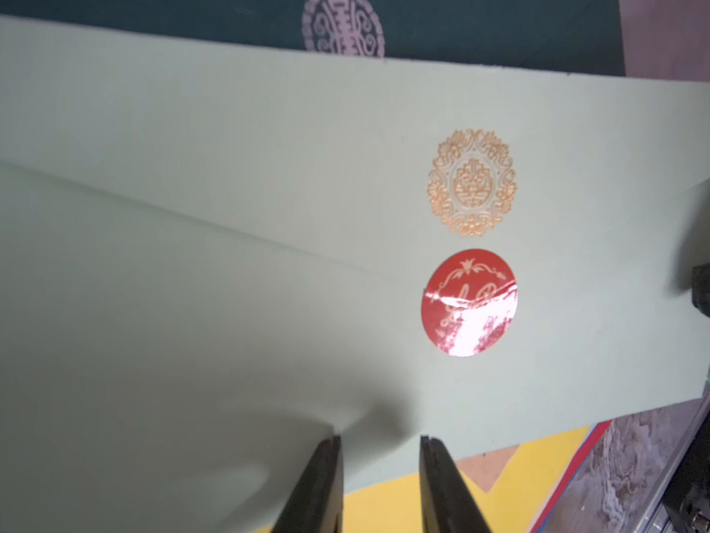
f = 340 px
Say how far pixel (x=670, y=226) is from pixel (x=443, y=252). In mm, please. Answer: Somewhere around 84 millimeters.
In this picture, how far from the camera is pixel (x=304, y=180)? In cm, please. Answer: 7.7 centimeters, roughly.
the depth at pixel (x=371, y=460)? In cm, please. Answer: Approximately 9.6 centimeters.
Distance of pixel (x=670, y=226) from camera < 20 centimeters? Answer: Yep.
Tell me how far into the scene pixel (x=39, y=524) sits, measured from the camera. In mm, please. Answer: The depth is 73 millimeters.
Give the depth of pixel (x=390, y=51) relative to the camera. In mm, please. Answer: 86 millimeters or so.
